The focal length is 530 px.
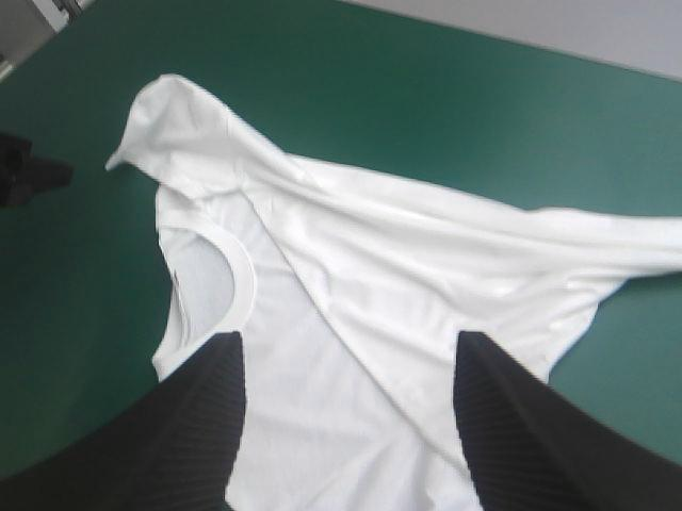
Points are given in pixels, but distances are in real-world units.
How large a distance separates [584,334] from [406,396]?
0.540ft

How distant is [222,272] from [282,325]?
0.093 m

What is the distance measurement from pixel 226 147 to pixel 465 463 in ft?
1.388

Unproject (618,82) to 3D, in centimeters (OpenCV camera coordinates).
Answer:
(32.1, -17.1, 61.3)

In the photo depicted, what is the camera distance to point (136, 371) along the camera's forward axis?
1.669 ft

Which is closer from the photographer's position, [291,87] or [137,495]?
[137,495]

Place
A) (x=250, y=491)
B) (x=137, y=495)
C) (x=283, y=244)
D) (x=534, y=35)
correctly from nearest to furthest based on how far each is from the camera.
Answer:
(x=137, y=495) → (x=250, y=491) → (x=283, y=244) → (x=534, y=35)

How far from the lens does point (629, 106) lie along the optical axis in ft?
1.940

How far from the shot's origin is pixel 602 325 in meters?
0.464

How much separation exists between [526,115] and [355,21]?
0.936 feet

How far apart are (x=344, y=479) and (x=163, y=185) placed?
0.383 m

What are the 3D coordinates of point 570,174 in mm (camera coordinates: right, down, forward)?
(241, -60, 554)

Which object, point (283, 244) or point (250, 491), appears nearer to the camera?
point (250, 491)

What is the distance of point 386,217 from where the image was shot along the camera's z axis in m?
0.535

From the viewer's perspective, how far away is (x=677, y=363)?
439 millimetres

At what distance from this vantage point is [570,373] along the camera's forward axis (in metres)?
0.447

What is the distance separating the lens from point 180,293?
1.762ft

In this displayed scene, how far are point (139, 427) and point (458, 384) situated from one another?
0.221 ft

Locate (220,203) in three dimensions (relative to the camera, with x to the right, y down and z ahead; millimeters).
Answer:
(-135, -31, 594)

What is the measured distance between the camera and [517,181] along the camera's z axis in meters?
0.558

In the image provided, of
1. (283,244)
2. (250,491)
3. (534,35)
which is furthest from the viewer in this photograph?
(534,35)

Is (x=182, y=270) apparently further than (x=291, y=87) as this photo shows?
No

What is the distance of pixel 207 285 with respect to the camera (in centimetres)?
54.0
